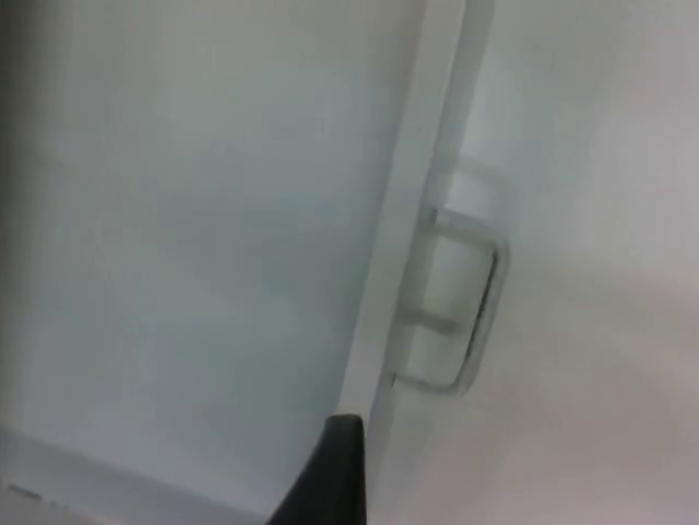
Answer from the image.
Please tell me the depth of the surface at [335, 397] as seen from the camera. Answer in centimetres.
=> 29.7
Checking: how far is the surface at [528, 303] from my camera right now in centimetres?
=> 26.3
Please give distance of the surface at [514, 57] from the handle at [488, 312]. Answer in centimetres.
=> 9.8
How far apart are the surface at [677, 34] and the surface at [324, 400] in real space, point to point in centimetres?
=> 19.8
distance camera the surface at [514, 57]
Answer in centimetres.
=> 25.6
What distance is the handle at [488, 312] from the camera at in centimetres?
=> 26.9
